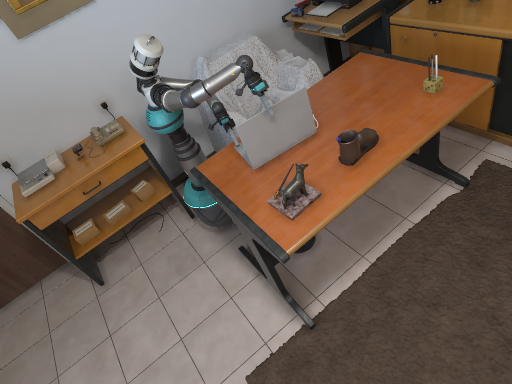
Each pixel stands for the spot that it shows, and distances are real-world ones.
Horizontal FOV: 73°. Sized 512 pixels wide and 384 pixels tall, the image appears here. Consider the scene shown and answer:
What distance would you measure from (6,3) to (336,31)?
6.619 ft

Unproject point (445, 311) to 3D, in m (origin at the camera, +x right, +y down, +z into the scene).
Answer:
(0.896, 0.565, 1.646)

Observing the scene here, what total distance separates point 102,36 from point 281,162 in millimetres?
1495

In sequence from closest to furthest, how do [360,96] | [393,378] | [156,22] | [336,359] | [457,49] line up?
[393,378] → [336,359] → [360,96] → [457,49] → [156,22]

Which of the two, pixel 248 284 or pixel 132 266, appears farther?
pixel 132 266

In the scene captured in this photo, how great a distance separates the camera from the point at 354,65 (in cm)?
201.1

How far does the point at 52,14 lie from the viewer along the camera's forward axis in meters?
1.989

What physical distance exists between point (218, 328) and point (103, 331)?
0.798 meters

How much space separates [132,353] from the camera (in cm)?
203.2

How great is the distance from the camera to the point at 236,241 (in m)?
2.368

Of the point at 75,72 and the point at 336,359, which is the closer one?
the point at 336,359

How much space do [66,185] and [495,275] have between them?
233.4cm

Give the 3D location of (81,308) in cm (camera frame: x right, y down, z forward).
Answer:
(-120.1, 80.2, 239.6)

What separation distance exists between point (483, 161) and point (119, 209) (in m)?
2.406

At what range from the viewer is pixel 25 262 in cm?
258.4

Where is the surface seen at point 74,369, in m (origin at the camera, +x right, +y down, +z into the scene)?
(-1.085, 1.061, 2.081)

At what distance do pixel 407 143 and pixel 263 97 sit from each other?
2.064 ft

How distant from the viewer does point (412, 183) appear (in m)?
2.233

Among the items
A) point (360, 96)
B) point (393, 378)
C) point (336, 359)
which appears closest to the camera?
point (393, 378)

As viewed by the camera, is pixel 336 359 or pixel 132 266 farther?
pixel 132 266

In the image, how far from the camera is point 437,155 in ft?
6.982

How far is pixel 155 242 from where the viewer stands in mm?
2613

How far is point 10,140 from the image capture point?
2.179 m
